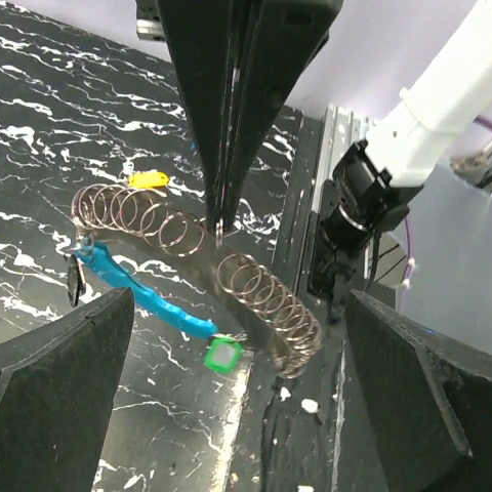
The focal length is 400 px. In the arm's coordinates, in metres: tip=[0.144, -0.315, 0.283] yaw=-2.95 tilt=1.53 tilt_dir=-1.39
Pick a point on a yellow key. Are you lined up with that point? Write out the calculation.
Yellow key: at (147, 179)
Where the gripper would land if lowered straight down: (164, 445)
Gap right in the image: about -0.062 m
Gap up in the image: about 0.301 m
Image right, in the arm's axes = (cos(yaw), sin(yaw)) = (cos(-2.95), sin(-2.95)) = (-0.982, -0.190)
Image up, in the arm's axes = (-sin(yaw), cos(yaw)) = (0.190, -0.982)
Move = gap right * image right + gap up * image up = -0.062 * (-0.982, -0.190) + 0.301 * (0.190, -0.982) = (0.118, -0.284) m
Target = tip + move = (0.144, -0.315) + (0.118, -0.284) = (0.262, -0.599) m
Length of the move = sqrt(0.118^2 + (-0.284)^2) = 0.308 m
Lined up (within 0.02 m)? 0.308 >= 0.02, so no
